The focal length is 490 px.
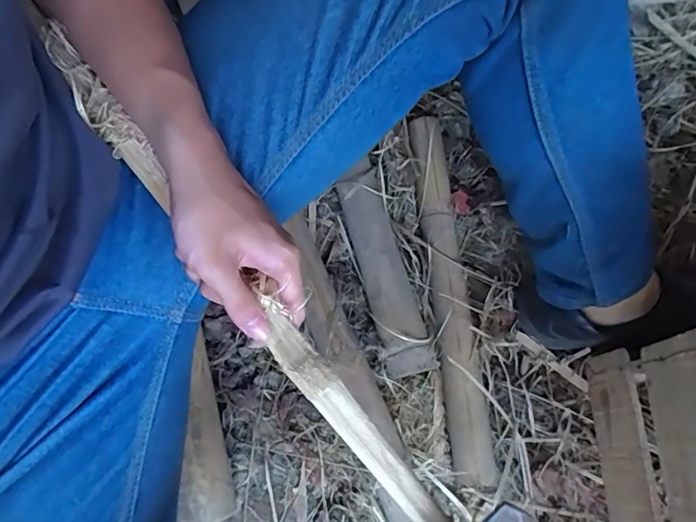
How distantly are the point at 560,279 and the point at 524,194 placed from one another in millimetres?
106

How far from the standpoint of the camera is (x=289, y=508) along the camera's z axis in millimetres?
539

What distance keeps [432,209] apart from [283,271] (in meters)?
0.327

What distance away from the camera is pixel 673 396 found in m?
0.422

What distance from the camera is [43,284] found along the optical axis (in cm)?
31.5

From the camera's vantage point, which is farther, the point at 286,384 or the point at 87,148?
the point at 286,384

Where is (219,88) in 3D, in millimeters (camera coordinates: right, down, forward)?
(-93, -125, 357)

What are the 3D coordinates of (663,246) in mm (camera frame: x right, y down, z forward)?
(397, -18, 619)

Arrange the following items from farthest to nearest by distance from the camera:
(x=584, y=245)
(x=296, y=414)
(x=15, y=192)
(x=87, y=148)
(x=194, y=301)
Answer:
(x=296, y=414) → (x=584, y=245) → (x=194, y=301) → (x=87, y=148) → (x=15, y=192)

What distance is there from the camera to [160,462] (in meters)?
0.392

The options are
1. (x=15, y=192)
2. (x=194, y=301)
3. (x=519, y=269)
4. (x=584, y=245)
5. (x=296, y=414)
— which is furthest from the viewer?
(x=519, y=269)

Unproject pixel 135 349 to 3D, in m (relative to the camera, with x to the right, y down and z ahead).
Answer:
(-0.162, 0.068, 0.375)

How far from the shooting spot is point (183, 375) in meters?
0.422

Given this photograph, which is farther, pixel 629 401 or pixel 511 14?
pixel 629 401

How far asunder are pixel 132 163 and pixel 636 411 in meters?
0.511

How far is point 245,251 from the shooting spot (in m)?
0.320

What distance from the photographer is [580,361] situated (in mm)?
584

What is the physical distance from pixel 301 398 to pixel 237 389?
3.00 inches

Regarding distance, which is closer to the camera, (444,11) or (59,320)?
(444,11)

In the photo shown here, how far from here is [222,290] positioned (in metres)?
0.315

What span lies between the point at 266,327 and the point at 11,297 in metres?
0.159

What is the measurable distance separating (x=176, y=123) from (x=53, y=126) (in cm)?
8.0

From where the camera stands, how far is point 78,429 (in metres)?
0.352
